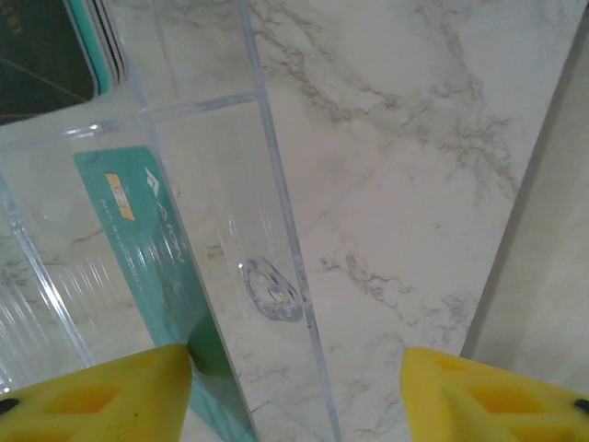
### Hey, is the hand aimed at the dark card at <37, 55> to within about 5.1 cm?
No.

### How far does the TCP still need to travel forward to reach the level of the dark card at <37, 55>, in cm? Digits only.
6.1

